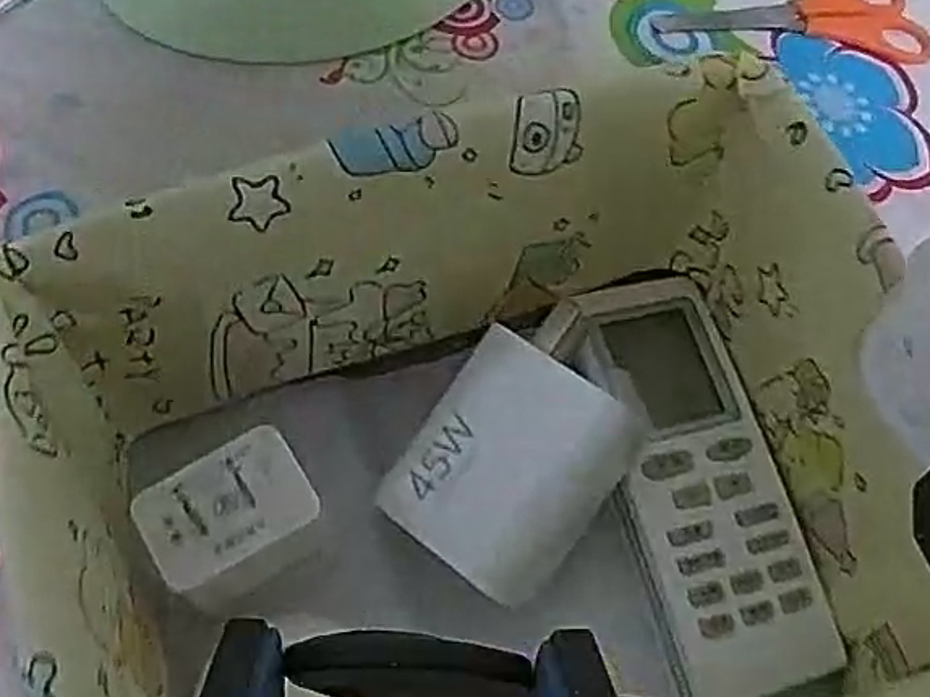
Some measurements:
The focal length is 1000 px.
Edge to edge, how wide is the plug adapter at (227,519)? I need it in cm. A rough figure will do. 4 cm
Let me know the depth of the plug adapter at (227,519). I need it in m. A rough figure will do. 0.22 m
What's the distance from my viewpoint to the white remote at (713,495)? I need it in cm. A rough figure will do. 25 cm
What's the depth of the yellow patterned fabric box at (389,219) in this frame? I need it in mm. 223 mm
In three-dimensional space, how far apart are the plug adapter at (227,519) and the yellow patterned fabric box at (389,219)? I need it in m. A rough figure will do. 0.08 m
